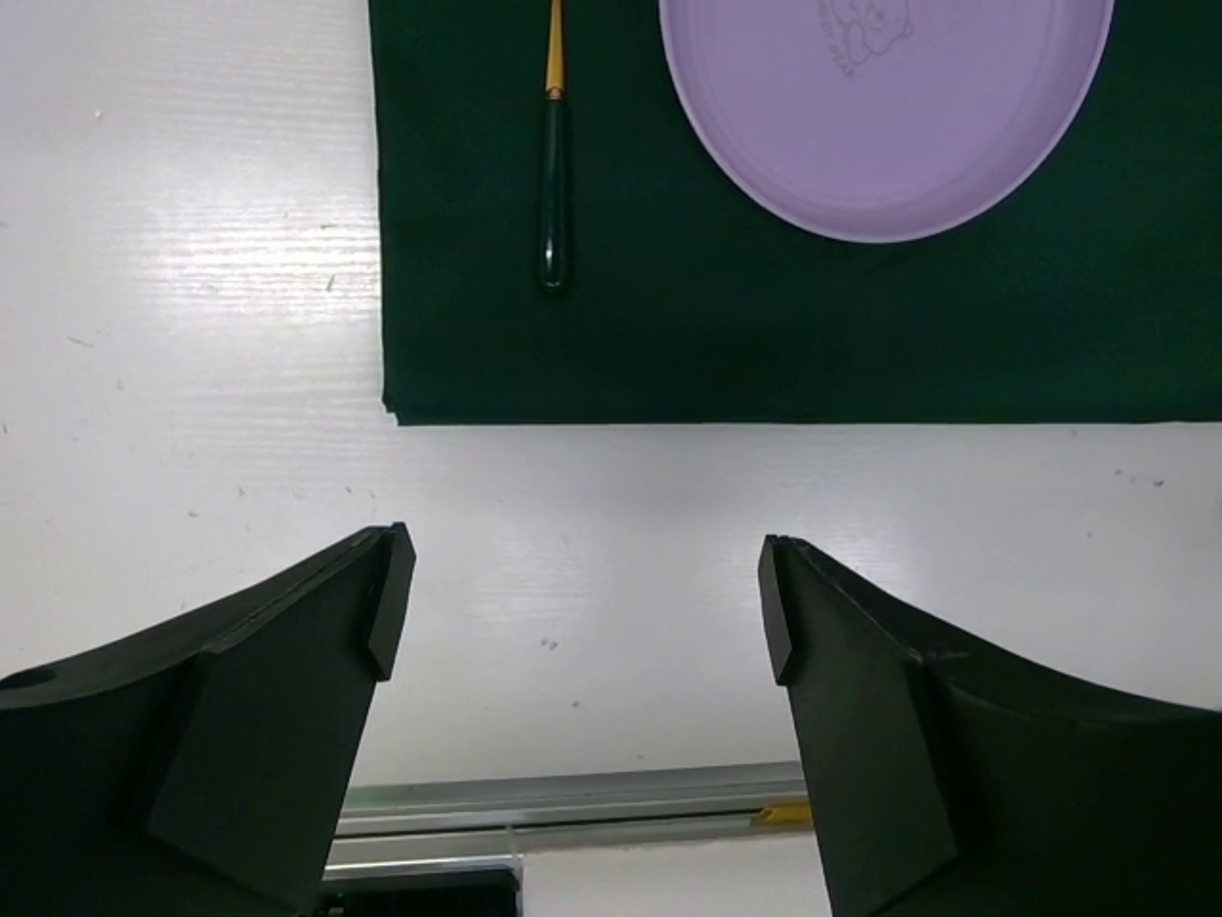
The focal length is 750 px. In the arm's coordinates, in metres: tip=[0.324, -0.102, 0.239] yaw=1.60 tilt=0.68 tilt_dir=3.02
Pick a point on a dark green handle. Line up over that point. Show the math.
Dark green handle: pixel (554, 195)
Going straight down, the gripper lands at: (544, 405)
Error right in the image ~ 0.006 m
Error up in the image ~ 0.096 m
Image right, in the arm's axes = (cos(yaw), sin(yaw)) = (cos(1.60), sin(1.60)) = (-0.029, 1.000)
Image up, in the arm's axes = (-sin(yaw), cos(yaw)) = (-1.000, -0.029)
Move = error right * image right + error up * image up = 0.006 * (-0.029, 1.000) + 0.096 * (-1.000, -0.029) = (-0.096, 0.003) m
New position = tip + move = (0.324, -0.102) + (-0.096, 0.003) = (0.228, -0.099) m
Distance to move = sqrt((-0.096)**2 + 0.003**2) = 0.096 m
Already lined up (within 0.02 m)? 0.096 >= 0.02, so no
